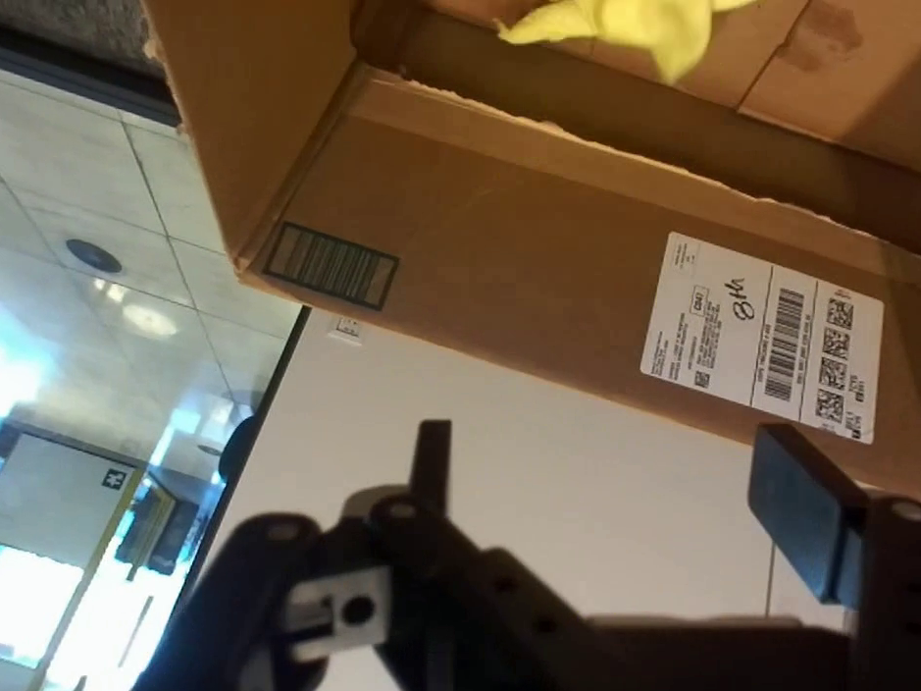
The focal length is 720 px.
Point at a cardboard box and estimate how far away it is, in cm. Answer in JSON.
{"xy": [484, 224], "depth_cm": 45.5}
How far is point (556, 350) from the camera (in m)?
0.43
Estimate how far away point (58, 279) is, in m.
3.78
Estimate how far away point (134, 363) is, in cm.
461.2
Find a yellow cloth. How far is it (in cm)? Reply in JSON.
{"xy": [649, 32], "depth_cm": 42.7}
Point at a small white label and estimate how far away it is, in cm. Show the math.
Location: (763, 335)
Edges: (654, 301), (878, 372)
Apparent span = sqrt((878 - 654)**2 + (372 - 301)**2) = 235 px
Actual span ~ 14.7 cm
Depth = focal length * actual span / apparent span = 720 * 14.7 / 235 = 45.0 cm
